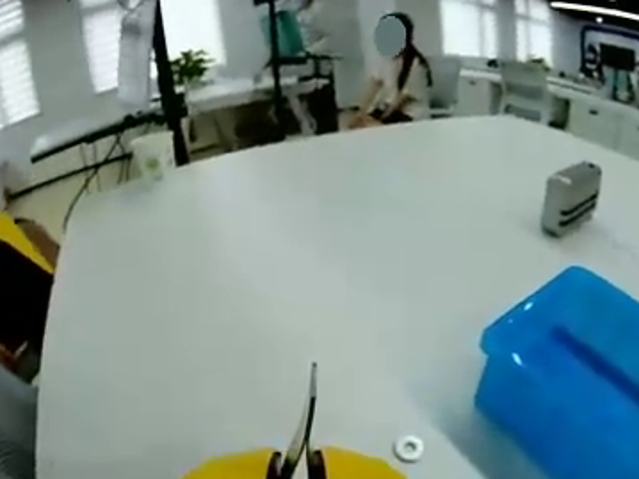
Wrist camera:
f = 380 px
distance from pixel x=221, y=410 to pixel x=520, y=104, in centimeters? 305.6 cm
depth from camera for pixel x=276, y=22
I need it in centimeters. 160.4 cm
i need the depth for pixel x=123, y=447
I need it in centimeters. 17.0 cm
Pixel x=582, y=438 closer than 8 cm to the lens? no
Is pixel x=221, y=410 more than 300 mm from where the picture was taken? no
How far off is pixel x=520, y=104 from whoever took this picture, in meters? 2.507 m
